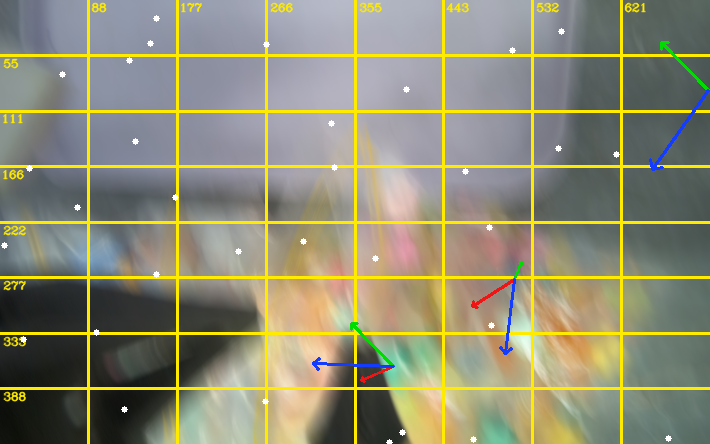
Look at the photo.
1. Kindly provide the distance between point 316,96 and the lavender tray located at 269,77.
about 3.8cm
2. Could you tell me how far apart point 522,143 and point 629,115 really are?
about 6.1cm
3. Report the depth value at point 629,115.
about 14.7cm
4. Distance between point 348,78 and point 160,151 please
about 15.5cm
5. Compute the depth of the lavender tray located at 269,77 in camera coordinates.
about 17.7cm
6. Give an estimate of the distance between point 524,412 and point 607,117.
about 16.9cm
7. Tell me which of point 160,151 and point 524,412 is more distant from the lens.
point 160,151
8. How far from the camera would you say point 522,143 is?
about 15.3cm
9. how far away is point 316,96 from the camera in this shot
about 17.2cm
